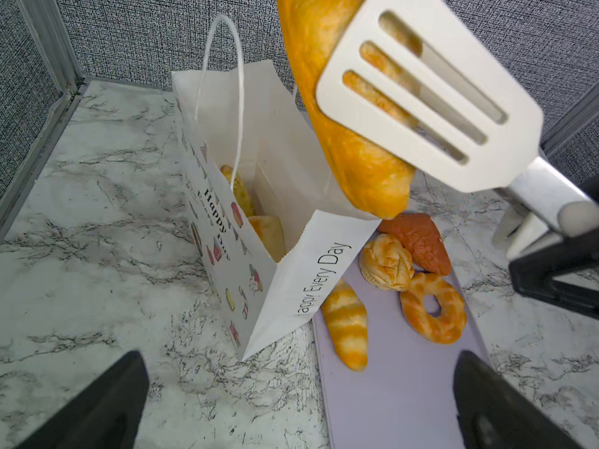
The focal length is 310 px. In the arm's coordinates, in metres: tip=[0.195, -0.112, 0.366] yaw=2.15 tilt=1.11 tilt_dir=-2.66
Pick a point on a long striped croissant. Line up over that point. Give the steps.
Long striped croissant: at (319, 48)
Going straight down, the gripper lands at: (231, 421)
Error right in the picture ≈ 0.002 m
Error up in the picture ≈ 0.102 m
Picture right, in the arm's axes = (cos(yaw), sin(yaw)) = (cos(2.15), sin(2.15)) = (-0.547, 0.837)
Picture up, in the arm's axes = (-sin(yaw), cos(yaw)) = (-0.837, -0.547)
Move = error right · picture right + error up · picture up = 0.002 · (-0.547, 0.837) + 0.102 · (-0.837, -0.547) = (-0.086, -0.054) m
New position = tip + move = (0.195, -0.112) + (-0.086, -0.054) = (0.109, -0.166) m
Distance to move = √((-0.086)² + (-0.054)²) = 0.102 m
Already lined up (within 0.02 m)? 0.102 ≥ 0.02, so no
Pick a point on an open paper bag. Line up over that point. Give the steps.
Open paper bag: at (319, 277)
Going straight down, the gripper lands at: (231, 421)
Error right in the picture ≈ 0.072 m
Error up in the picture ≈ 0.113 m
Picture right, in the arm's axes = (cos(yaw), sin(yaw)) = (cos(2.15), sin(2.15)) = (-0.547, 0.837)
Picture up, in the arm's axes = (-sin(yaw), cos(yaw)) = (-0.837, -0.547)
Move = error right · picture right + error up · picture up = 0.072 · (-0.547, 0.837) + 0.113 · (-0.837, -0.547) = (-0.134, -0.002) m
New position = tip + move = (0.195, -0.112) + (-0.134, -0.002) = (0.061, -0.114) m
Distance to move = √((-0.134)² + (-0.002)²) = 0.134 m
Already lined up (within 0.02 m)? 0.134 ≥ 0.02, so no
